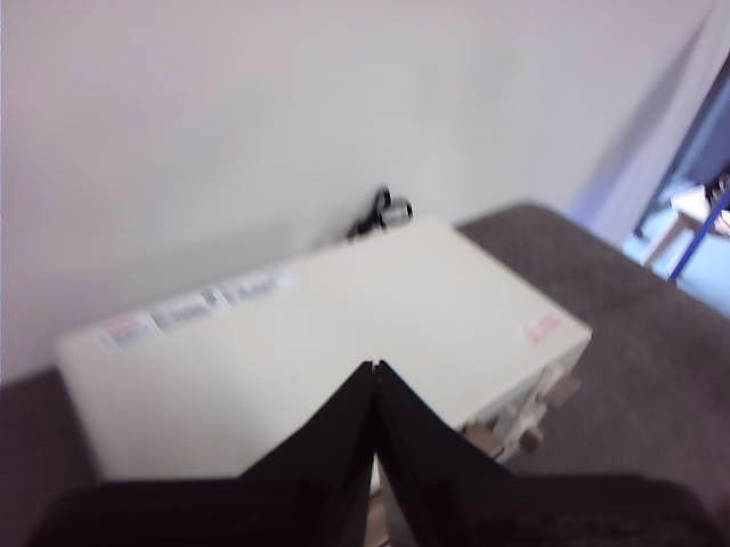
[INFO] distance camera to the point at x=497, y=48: 28 inches.
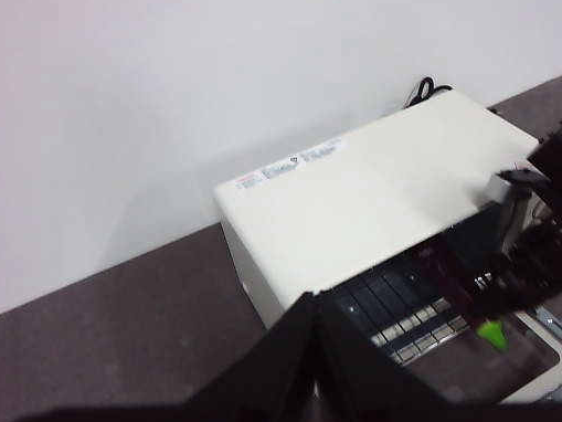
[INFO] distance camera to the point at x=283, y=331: 4 inches.
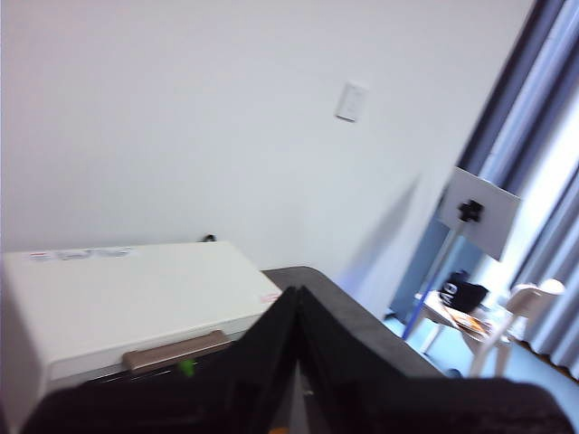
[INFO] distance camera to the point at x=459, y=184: 55 inches.
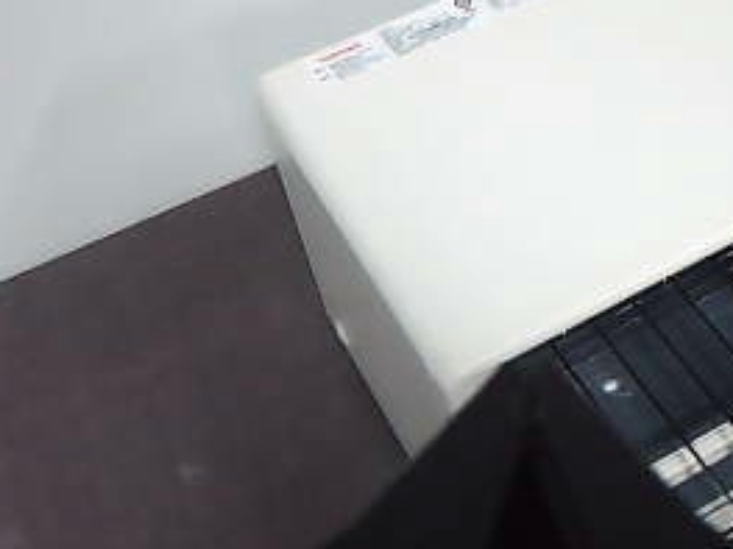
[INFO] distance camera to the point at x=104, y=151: 32 inches.
